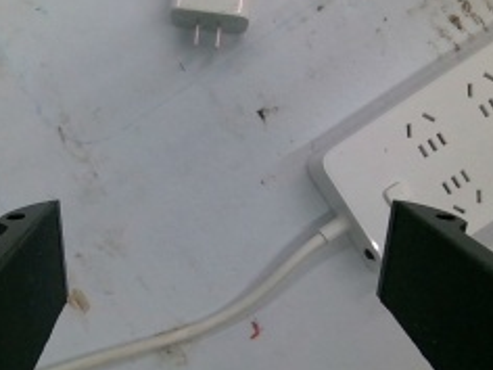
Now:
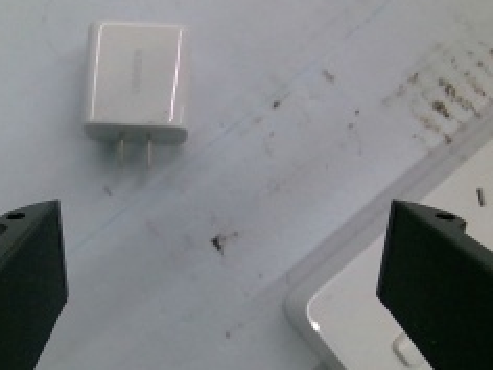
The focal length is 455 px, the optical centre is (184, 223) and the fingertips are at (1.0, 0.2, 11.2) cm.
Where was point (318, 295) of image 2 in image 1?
[333, 151]
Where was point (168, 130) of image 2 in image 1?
[235, 19]
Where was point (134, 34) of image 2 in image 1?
out of view
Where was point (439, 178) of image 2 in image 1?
[440, 73]
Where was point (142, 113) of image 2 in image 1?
[217, 4]
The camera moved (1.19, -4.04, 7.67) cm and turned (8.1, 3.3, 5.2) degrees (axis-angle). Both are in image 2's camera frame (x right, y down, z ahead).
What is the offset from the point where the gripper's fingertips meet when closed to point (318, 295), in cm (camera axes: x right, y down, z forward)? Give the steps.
Same point in image 1: (333, 151)
Lens distortion: small
Without the rotation = (333, 151) rotated by (-8.1, -3.3, -5.2) degrees = (299, 205)
Parallax in y = 205 - 295 = -90 px
Pixels from centre = 205 - 223 = -18 px
Depth = (focal length * move down - pixels from centre * move ahead) / parallax = (455 * (-4.04) - (-18) * 7.67) / (-90) = (-1838.2 - (-138.06)) / (-90) = -1700.14 / (-90) = 18.9 cm
Right of the camera = (x - centre x) * depth / focal length = (318 - 184) * 18.9 / 455 = 5.6 cm
Down from the camera = (y - centre y) * depth / focal length = (295 - 223) * 18.9 / 455 = 3.0 cm
Offset = (right, down, depth) - fingertips = (5.6, 3.0, 18.9) - (1.0, 0.2, 11.2) = (4.6, 2.8, 7.7) cm
If I closed now, would that point be between the fingertips? no
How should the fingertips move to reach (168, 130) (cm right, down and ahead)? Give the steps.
Same point in image 1: (235, 19)
Lens distortion: small
Without the rotation = (235, 19) rotated by (-8.1, -3.3, -5.2) degrees = (192, 90)
Parallax in y = 90 - 130 = -40 px
Pixels from centre = 90 - 223 = -133 px
Depth = (focal length * move down - pixels from centre * move ahead) / parallax = (455 * (-4.04) - (-133) * 7.67) / (-40) = (-1838.2 - (-1020.11)) / (-40) = -818.09 / (-40) = 20.5 cm
Right of the camera = (x - centre x) * depth / focal length = (168 - 184) * 20.5 / 455 = -0.7 cm
Down from the camera = (y - centre y) * depth / focal length = (130 - 223) * 20.5 / 455 = -4.2 cm
Offset = (right, down, depth) - fingertips = (-0.7, -4.2, 20.5) - (1.0, 0.2, 11.2) = (-1.7, -4.4, 9.3) cm
If I closed now, would that point be between the fingertips? no
